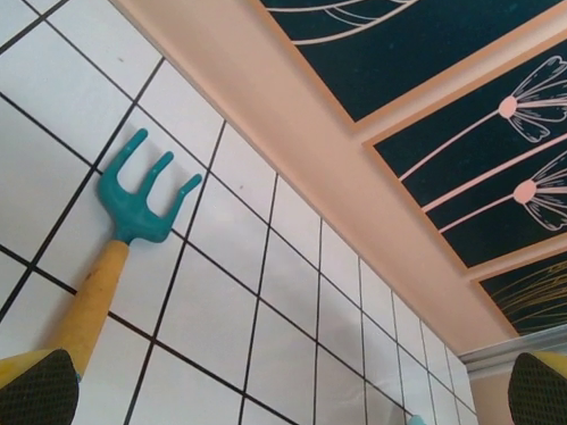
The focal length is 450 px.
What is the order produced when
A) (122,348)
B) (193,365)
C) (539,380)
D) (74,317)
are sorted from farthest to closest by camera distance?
(193,365) → (122,348) → (74,317) → (539,380)

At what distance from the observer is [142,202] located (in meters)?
0.370

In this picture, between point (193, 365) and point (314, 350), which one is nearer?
point (193, 365)

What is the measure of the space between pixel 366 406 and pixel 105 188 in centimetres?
38.7

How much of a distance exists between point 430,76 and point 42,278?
0.456 metres

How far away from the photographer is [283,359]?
0.442m

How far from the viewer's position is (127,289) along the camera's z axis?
33.1cm

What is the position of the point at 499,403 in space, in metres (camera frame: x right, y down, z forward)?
(0.421, 0.373, 0.869)

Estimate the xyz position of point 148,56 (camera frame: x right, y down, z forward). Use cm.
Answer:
(-14.3, -16.5, 47.2)

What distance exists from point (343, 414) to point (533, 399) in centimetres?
43.9

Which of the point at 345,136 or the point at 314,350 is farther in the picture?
the point at 345,136

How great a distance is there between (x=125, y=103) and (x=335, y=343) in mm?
350

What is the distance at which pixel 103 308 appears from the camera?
0.934 feet

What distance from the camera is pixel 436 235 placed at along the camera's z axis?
0.707 metres

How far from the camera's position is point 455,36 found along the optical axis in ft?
1.627

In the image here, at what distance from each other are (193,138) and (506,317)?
27.17 inches

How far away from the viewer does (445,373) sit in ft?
2.577

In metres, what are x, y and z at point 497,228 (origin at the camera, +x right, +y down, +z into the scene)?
(0.330, 0.025, 0.688)

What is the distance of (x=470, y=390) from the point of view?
0.869 m

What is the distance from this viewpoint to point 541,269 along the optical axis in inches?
29.36

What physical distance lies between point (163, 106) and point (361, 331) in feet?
1.240

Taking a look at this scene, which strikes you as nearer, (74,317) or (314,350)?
(74,317)

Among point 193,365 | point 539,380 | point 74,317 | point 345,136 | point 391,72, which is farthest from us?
point 345,136
